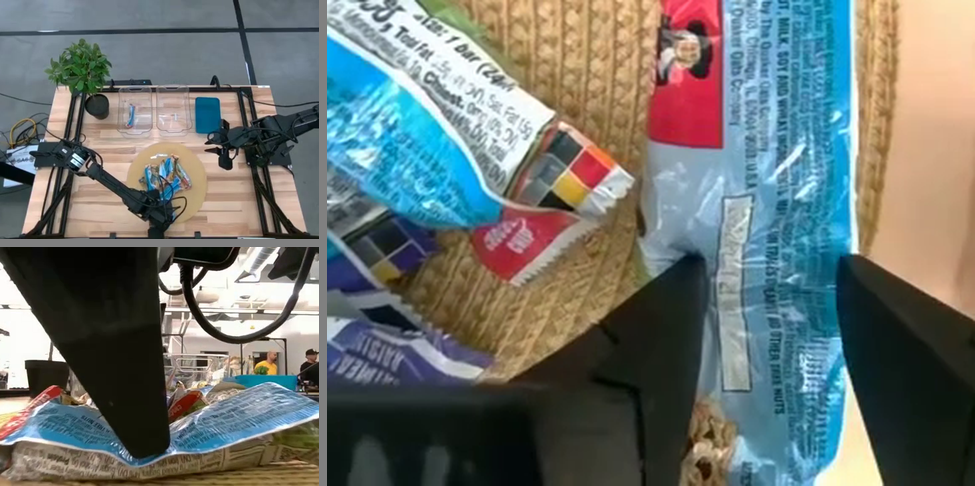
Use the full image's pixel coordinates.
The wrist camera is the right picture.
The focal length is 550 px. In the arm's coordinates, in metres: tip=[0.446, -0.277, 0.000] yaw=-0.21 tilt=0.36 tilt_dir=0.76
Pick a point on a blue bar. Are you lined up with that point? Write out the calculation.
Blue bar: at (753, 184)
Spot straight below the gripper: (772, 283)
Offset right in the image ≈ -0.008 m
Offset up in the image ≈ 0.021 m
Image right, in the arm's axes = (cos(yaw), sin(yaw)) = (cos(-0.21), sin(-0.21)) = (0.978, -0.208)
Image up, in the arm's axes = (-sin(yaw), cos(yaw)) = (0.208, 0.978)
Move = offset right × image right + offset up × image up = -0.008 × (0.978, -0.208) + 0.021 × (0.208, 0.978) = (-0.003, 0.022) m
New position = tip + move = (0.446, -0.277) + (-0.003, 0.022) = (0.443, -0.255) m
Length of the move = √((-0.003)² + 0.022²) = 0.022 m
Lined up (within 0.02 m)? 0.022 ≥ 0.02, so no
